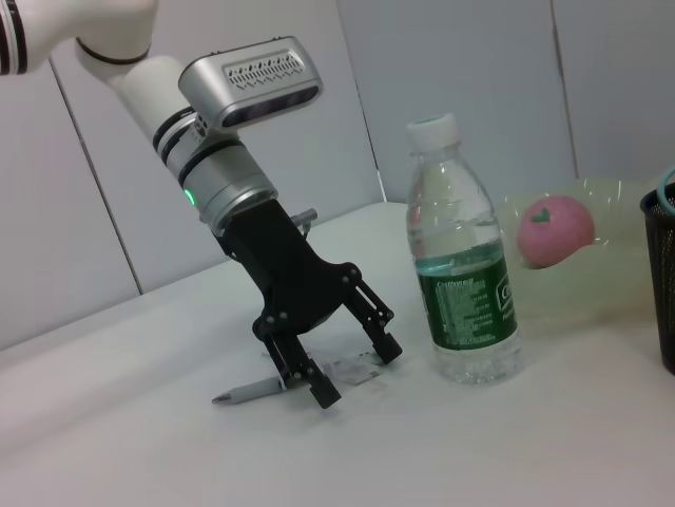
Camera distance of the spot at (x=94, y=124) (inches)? 31.8 in
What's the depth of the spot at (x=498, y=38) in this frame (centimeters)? 68.1 cm
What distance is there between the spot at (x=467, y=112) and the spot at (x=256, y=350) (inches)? 15.3 in
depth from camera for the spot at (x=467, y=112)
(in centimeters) 76.7 cm
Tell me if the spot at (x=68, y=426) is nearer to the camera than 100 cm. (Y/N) Y
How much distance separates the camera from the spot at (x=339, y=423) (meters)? 0.430 m
